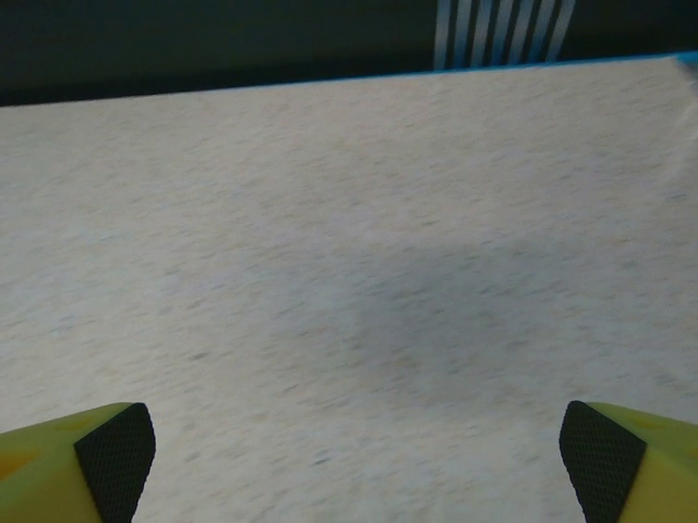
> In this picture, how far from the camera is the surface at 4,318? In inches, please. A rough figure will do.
Approx. 12 in.
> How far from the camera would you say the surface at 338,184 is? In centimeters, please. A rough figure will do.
Approx. 34 cm.
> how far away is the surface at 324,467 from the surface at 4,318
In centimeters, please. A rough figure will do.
Approx. 26 cm.
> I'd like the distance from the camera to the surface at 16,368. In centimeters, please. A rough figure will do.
Approx. 28 cm.
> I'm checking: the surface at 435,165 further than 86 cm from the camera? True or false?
False.
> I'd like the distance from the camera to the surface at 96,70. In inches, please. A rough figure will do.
Approx. 17 in.
